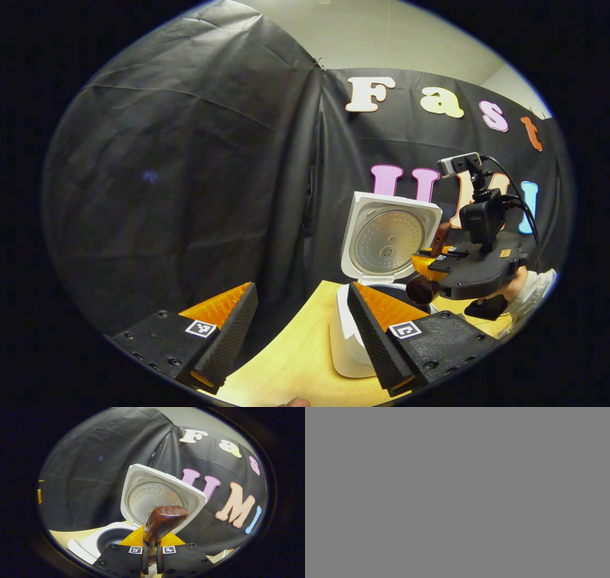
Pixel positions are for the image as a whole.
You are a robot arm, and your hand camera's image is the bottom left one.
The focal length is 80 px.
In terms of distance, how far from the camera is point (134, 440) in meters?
0.53

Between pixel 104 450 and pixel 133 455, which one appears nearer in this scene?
pixel 104 450

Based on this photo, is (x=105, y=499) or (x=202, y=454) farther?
(x=105, y=499)

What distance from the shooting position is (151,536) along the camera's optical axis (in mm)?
74

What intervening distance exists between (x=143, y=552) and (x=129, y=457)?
0.71m

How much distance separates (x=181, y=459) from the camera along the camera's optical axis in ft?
1.59

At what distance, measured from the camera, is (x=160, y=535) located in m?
0.07

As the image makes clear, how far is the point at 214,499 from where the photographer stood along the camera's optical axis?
40.6 centimetres

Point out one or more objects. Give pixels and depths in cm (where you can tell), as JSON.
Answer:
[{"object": "wooden spoon", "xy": [162, 523], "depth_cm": 6.0}, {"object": "inner pot", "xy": [110, 539]}]

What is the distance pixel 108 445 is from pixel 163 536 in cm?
72.0

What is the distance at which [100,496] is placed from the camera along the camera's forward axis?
1.786 feet

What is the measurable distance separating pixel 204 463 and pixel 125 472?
664mm

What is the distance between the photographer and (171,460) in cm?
50.9

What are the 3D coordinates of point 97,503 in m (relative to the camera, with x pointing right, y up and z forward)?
(-0.486, -0.096, 0.548)

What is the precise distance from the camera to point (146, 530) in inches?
3.14

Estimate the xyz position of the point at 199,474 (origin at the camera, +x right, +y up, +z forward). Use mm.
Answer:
(342, 165, 467)

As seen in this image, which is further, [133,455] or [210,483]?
[133,455]

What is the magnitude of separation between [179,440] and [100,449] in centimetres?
65.5
